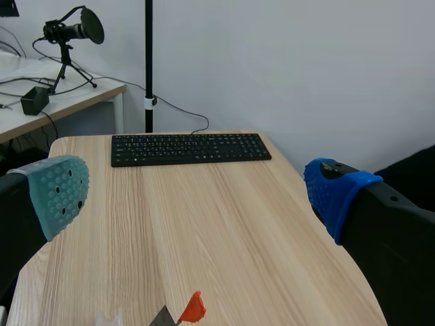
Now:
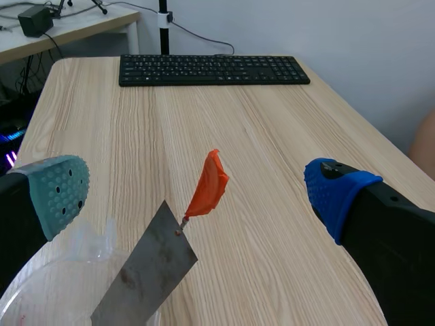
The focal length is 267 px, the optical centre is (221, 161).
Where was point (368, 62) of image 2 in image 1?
[317, 139]
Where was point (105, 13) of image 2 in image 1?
[94, 87]
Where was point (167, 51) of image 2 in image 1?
[151, 129]
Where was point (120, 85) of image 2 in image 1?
[112, 166]
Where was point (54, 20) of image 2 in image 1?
[50, 97]
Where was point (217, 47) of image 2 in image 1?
[193, 118]
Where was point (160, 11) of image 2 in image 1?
[147, 96]
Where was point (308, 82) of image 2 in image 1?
[269, 158]
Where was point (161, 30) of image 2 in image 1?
[146, 110]
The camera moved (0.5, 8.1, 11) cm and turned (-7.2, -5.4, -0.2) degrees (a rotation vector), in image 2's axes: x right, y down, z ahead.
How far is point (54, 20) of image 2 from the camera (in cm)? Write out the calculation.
Match in image 1: (50, 97)
Lens distortion: small
With the camera's turn undone = (50, 97) rotated by (7.2, 5.4, 0.2) degrees = (78, 64)
Parallax in y = 64 - 20 = 44 px
Pixels from centre = 64 - 161 = -97 px
Depth = (focal length * move down - pixels from centre * move ahead) / parallax = (267 * 8.1 - (-97) * 11) / 44 = (2162.7 - (-1067)) / 44 = 3229.7 / 44 = 73.4 cm
